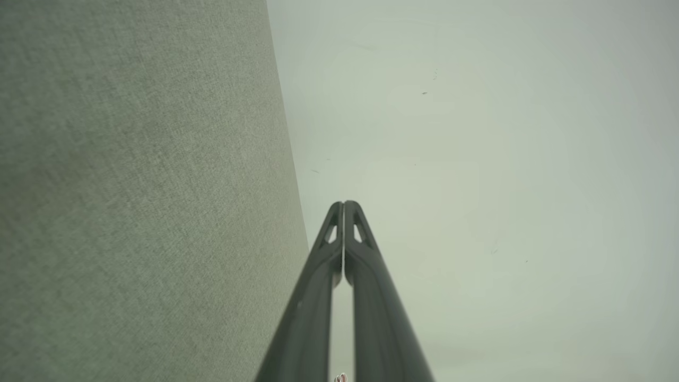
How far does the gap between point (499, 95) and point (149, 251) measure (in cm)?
59.4

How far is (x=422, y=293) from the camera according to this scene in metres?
0.773

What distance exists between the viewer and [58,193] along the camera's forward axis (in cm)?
10.7

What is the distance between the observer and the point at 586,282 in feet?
2.261

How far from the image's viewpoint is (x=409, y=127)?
21.57 inches

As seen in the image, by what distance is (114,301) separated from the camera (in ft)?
0.439

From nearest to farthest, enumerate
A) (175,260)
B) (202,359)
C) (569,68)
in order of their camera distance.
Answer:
(175,260) < (202,359) < (569,68)

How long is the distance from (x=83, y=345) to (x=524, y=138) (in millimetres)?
685

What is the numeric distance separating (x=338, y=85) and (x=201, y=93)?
0.365 meters

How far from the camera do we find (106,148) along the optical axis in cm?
12.7

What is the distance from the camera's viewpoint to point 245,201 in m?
0.286

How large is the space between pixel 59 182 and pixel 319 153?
51.0 cm

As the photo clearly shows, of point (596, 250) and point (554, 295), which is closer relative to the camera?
point (596, 250)

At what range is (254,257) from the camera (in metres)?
0.306

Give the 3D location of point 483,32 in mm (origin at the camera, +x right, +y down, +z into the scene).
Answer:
(254, -302, 444)

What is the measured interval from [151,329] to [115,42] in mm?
170

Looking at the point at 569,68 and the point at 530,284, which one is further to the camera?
the point at 530,284

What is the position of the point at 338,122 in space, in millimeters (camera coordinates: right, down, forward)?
(-5, -173, 559)

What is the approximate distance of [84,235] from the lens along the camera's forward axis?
0.387 feet

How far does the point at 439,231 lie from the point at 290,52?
21.36 inches

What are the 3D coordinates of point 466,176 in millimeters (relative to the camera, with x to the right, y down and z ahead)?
(287, -59, 585)

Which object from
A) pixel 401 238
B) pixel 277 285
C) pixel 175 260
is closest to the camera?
pixel 175 260

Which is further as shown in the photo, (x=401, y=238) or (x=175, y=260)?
(x=401, y=238)
